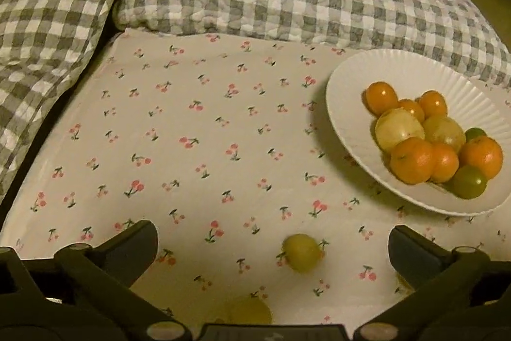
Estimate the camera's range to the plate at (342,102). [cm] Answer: Its depth is about 32.1 cm.
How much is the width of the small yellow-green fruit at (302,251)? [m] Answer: I'd put it at 0.030 m.
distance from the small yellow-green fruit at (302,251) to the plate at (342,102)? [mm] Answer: 142 mm
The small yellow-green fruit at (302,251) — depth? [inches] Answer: Approximately 9.6 in.
